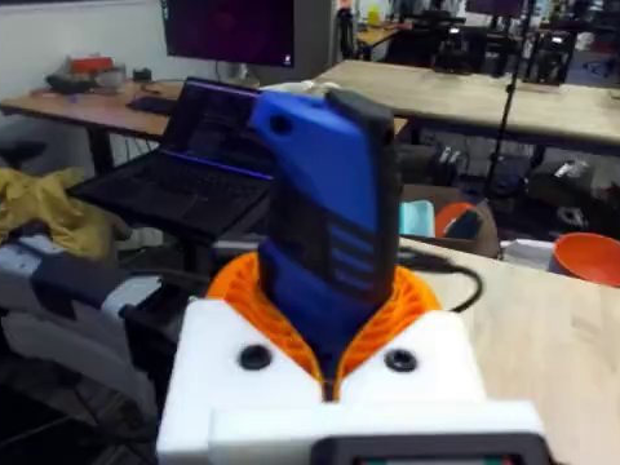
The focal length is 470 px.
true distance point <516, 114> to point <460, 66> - 0.59 m
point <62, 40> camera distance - 1.96 m
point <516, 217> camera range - 2.32 m
